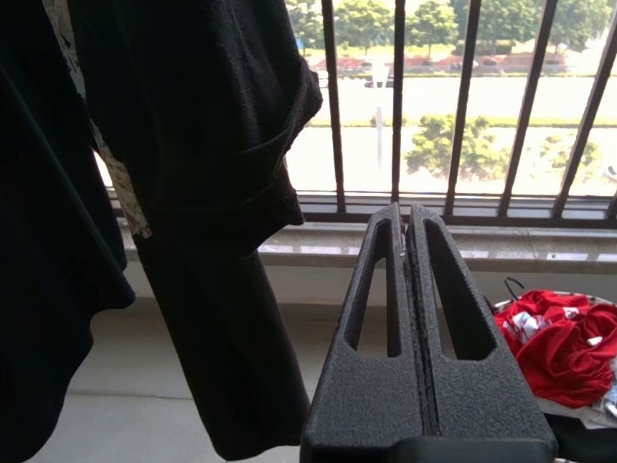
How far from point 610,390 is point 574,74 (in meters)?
0.573

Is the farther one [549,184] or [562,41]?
[549,184]

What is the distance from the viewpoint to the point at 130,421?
115.8 cm

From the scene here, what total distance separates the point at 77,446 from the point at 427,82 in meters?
1.125

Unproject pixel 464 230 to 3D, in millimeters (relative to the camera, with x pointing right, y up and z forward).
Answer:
(375, 4, 1087)

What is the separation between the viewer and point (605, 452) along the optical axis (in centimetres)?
65.7

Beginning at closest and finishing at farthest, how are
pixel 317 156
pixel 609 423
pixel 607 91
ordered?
pixel 609 423, pixel 607 91, pixel 317 156

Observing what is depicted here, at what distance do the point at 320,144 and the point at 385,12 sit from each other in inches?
12.49

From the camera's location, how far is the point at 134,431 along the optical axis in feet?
3.731

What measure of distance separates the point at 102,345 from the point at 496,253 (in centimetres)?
106.1

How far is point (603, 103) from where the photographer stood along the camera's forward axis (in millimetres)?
867

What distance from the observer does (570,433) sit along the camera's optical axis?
68.9 centimetres

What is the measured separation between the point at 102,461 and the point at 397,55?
3.544 ft

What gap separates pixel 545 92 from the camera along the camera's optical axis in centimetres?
86.6

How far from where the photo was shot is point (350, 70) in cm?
90.3

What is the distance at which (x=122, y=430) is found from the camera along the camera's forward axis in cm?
114.5

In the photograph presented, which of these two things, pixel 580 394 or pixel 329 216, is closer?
pixel 580 394

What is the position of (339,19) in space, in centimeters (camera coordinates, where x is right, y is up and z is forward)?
(5.7, 38.1, 83.8)

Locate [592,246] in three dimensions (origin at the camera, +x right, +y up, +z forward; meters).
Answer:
(0.660, -0.034, 1.017)

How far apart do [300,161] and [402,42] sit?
370mm

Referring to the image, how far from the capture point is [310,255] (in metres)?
1.103

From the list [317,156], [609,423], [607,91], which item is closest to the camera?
[609,423]

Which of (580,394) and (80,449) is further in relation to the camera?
(80,449)
